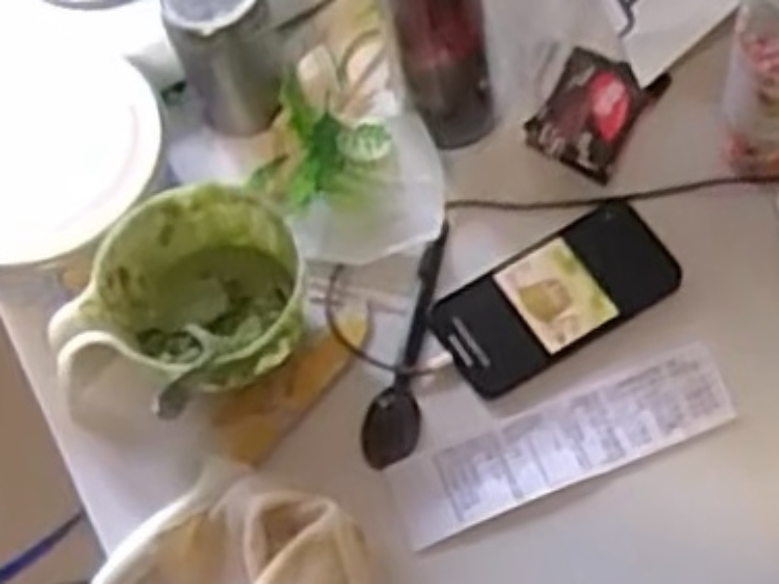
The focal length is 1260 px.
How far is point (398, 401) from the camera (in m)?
0.761
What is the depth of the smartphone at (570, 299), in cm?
77.1
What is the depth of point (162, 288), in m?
0.707
